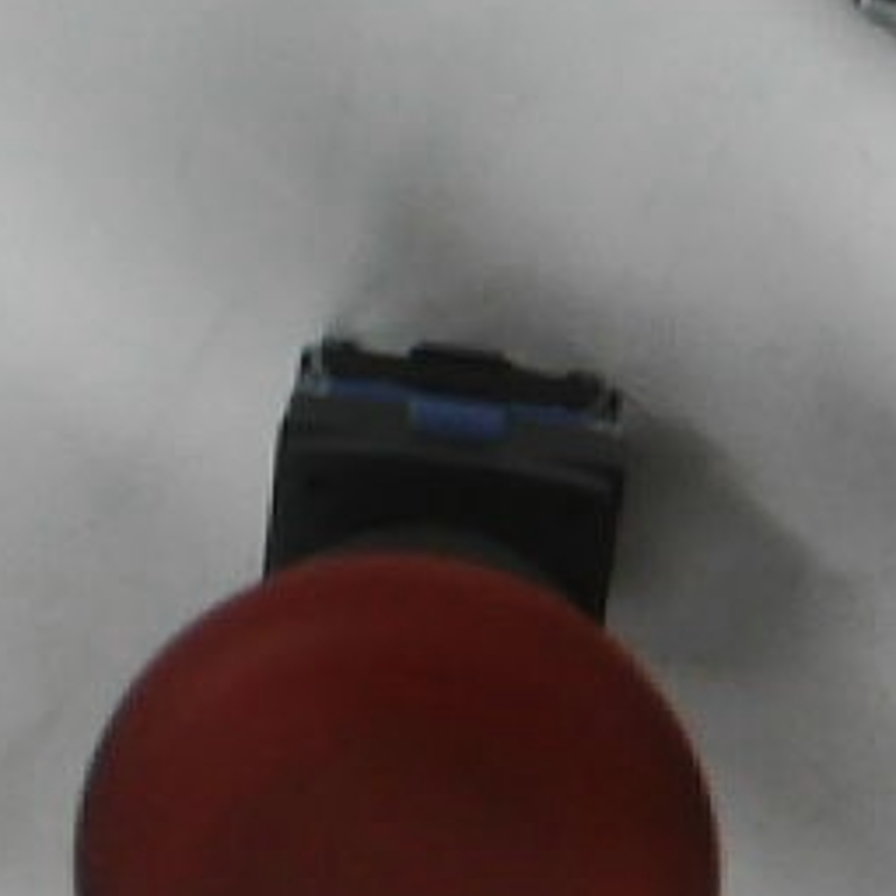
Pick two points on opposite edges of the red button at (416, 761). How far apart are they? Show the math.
True size ≈ 3.6 cm
Edges: (92, 761), (698, 761)
Size in pixels = 698 - 92 = 606 px
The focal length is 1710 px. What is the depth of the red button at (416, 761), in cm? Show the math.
Depth = focal length × true size / size in pixels = 1710 × 3.6 / 606 = 10.2 cm
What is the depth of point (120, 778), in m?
0.103
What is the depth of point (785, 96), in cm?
16.6
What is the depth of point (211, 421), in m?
0.172
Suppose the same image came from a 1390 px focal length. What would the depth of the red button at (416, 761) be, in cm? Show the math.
Depth = focal length × true size / size in pixels = 1390 × 3.6 / 606 = 8.3 cm
